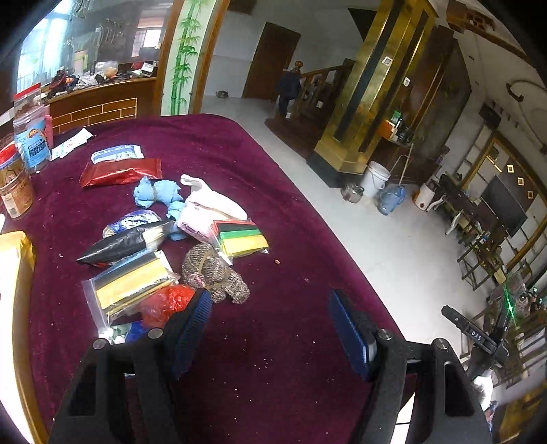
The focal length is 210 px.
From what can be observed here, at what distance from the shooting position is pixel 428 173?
3.296m

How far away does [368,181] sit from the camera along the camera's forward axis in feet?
7.143

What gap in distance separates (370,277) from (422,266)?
0.857 meters

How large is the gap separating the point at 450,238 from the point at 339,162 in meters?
2.460

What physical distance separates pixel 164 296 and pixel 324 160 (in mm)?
2238

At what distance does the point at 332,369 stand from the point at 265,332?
0.312ft

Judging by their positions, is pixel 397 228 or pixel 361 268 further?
pixel 397 228

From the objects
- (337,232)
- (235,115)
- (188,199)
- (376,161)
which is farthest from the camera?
(235,115)

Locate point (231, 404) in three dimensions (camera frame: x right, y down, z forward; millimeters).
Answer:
(-38, 167, 157)

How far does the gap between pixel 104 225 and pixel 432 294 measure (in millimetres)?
2230

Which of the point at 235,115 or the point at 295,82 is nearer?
the point at 295,82

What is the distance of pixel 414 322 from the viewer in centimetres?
120.5

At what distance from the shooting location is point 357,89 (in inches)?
60.04

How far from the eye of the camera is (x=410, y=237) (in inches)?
78.67

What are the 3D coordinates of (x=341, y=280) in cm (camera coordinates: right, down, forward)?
(10.9, 6.9, 30.7)

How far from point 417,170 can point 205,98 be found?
4.331 meters

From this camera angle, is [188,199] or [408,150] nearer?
[188,199]

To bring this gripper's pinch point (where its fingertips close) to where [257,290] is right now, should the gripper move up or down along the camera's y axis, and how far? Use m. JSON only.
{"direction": "down", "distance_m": 0.034}

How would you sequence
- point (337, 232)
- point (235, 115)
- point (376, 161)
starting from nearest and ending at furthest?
point (337, 232) < point (376, 161) < point (235, 115)

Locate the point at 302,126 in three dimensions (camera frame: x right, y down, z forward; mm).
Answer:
(468, -1598, 2745)

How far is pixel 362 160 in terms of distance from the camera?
2046 millimetres

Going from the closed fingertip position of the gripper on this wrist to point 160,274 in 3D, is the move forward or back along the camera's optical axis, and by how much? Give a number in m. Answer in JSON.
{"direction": "forward", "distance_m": 0.052}

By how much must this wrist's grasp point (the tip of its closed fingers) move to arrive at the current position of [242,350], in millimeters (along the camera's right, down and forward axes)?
(-30, 88, 72)

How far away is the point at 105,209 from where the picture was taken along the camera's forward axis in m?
0.266

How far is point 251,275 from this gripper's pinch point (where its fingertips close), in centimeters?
14.5

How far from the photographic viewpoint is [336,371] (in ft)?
0.677

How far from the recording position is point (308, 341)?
228 mm
